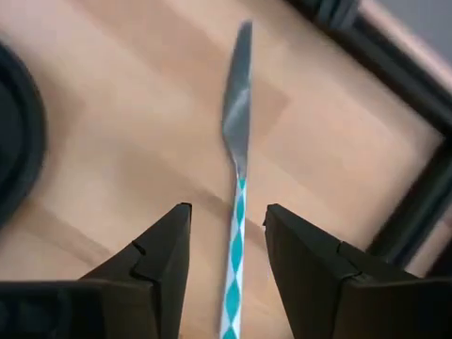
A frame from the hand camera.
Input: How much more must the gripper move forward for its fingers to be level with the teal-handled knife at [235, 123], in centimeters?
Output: about 11.8cm
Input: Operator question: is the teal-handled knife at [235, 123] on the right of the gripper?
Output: yes
